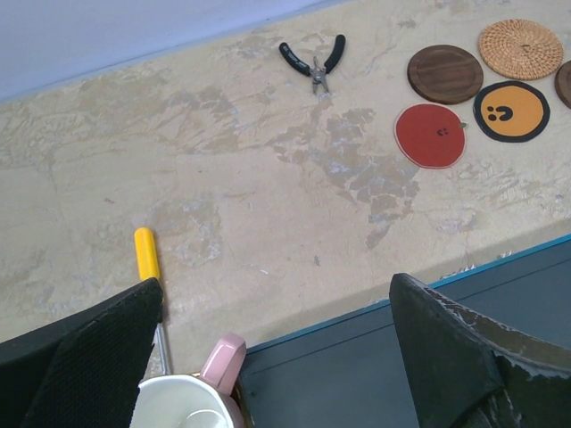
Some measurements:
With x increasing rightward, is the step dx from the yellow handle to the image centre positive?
yes
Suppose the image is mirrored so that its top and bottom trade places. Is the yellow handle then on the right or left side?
left
